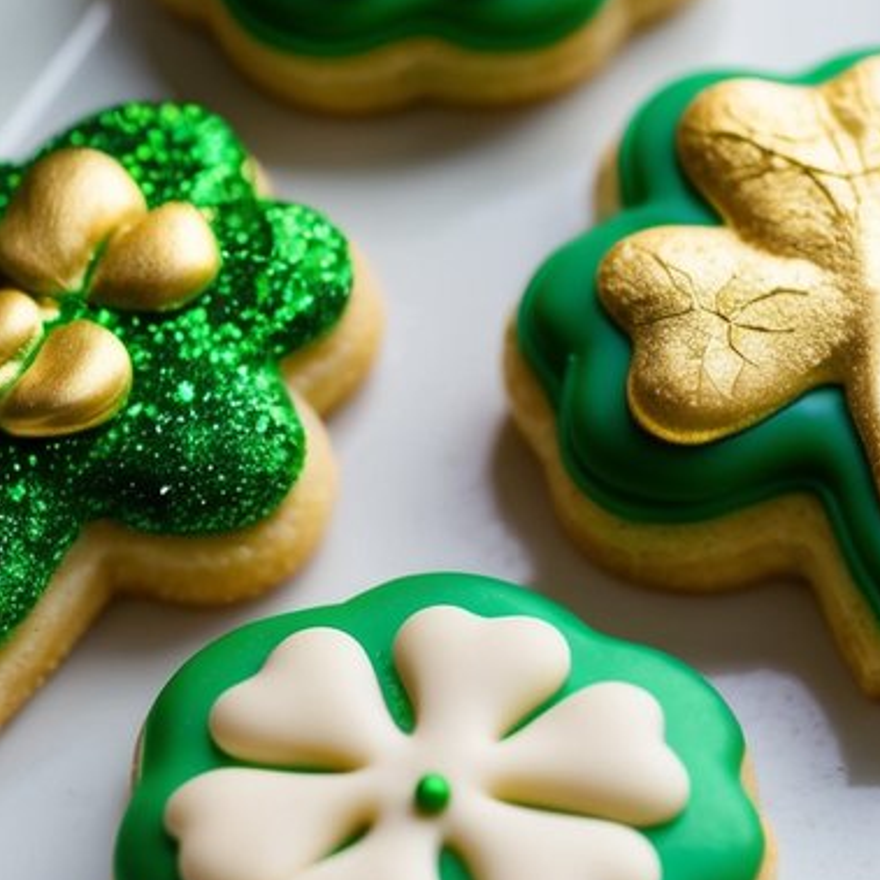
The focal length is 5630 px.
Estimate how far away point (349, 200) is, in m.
0.610
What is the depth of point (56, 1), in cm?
62.1
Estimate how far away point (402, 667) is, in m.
0.566
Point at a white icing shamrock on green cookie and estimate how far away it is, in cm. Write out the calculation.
Position in the image: (426, 799)
Edge pixels: (166, 818), (686, 781)
Size in the image = sqrt((686 - 166)^2 + (818 - 781)^2) = 521 px
Actual size ≈ 5.1 cm
Distance from the camera = focal length * actual size / size in the image = 5630 * 5.1 / 521 = 55.1 cm
